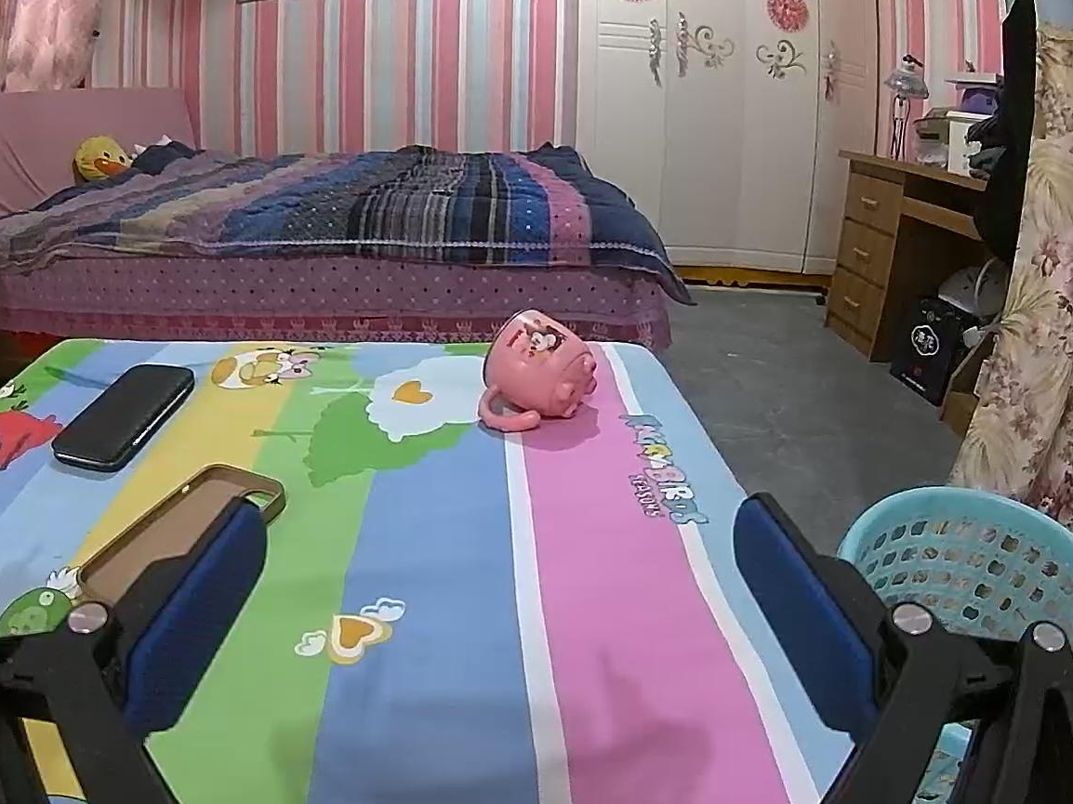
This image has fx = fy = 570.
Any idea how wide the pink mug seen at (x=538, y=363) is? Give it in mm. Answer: 83
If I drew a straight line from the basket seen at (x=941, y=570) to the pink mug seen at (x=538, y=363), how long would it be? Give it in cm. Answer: 38.2
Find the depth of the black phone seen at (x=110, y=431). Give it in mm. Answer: 392
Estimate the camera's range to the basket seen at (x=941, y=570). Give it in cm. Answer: 32.4
